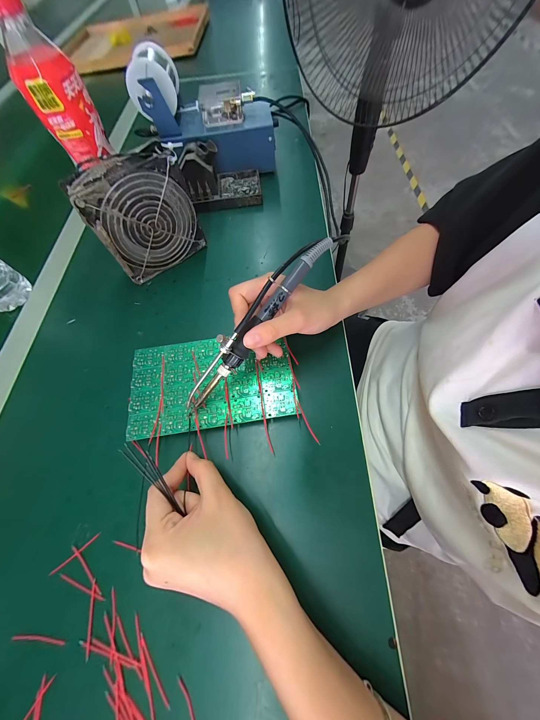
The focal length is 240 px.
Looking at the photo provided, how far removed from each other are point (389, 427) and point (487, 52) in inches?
28.03

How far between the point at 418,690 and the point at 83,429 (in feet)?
3.653

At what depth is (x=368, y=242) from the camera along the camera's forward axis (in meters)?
1.378

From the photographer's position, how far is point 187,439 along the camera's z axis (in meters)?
0.250

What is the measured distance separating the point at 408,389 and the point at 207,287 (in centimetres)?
31.2

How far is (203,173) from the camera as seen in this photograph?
1.205 ft

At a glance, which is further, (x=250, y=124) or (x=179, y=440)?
(x=250, y=124)

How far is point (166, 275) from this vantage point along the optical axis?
0.351 metres

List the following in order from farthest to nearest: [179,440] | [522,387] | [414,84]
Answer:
1. [414,84]
2. [179,440]
3. [522,387]

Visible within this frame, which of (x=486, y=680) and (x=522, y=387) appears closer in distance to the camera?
(x=522, y=387)

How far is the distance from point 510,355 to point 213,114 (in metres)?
0.542

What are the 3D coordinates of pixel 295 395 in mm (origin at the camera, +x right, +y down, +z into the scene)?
(26, 37, 248)

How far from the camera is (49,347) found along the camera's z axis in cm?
30.8

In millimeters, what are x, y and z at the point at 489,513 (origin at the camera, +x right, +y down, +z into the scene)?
(170, 119, 186)

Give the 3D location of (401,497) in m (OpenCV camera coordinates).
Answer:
(0.176, 0.184, 0.322)

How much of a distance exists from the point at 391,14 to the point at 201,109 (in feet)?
1.157

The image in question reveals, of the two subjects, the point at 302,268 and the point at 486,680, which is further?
the point at 486,680

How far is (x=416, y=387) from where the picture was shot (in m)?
0.317

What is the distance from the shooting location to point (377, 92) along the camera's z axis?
19.74 inches

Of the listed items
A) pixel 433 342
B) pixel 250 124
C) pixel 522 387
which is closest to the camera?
pixel 522 387

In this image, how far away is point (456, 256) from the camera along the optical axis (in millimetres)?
261

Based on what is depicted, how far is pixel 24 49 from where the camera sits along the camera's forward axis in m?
0.255

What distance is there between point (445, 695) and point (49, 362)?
1251 millimetres
